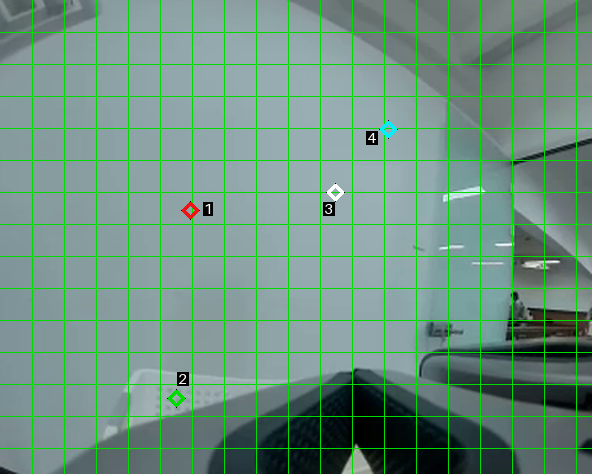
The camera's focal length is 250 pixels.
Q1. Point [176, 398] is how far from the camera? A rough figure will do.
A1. about 40 centimetres

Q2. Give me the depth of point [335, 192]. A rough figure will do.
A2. about 114 centimetres

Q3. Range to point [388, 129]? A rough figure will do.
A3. about 128 centimetres

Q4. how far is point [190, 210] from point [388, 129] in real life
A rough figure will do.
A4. about 107 centimetres

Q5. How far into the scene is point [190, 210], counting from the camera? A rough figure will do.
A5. about 92 centimetres

